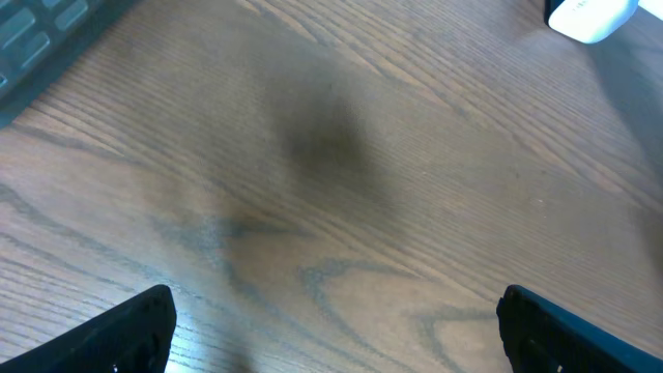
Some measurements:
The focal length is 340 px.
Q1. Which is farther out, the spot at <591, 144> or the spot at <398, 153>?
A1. The spot at <591, 144>.

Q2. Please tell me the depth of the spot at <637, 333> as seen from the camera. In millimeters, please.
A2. Approx. 359 mm.

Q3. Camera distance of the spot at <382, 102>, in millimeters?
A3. Approx. 337 mm.

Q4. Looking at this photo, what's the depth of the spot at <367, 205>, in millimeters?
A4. Approx. 306 mm.

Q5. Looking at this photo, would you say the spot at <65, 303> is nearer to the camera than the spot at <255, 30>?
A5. Yes.

